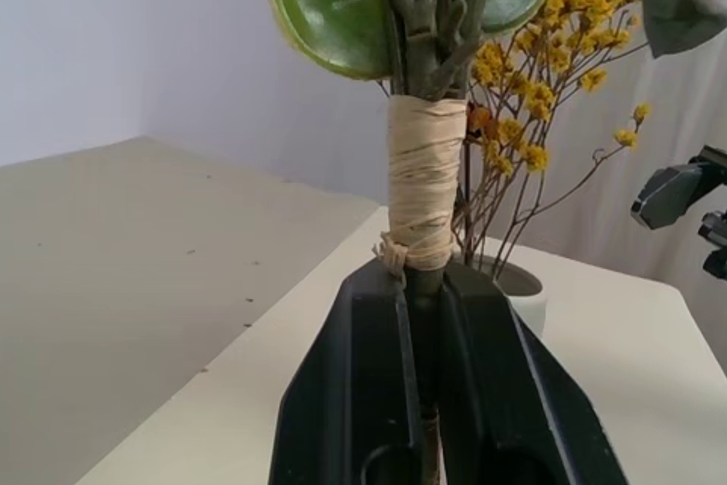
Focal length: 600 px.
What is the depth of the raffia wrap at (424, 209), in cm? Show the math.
True span ≈ 2.5 cm
Edges: (422, 269), (428, 102)
Span in pixels = √((428 − 422)² + (269 − 102)²) = 167 px
Depth = focal length × true span ÷ span in pixels = 600 × 2.5 ÷ 167 = 9.0 cm
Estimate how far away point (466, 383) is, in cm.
6.8
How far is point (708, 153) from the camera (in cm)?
27.5
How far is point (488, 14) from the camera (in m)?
0.089
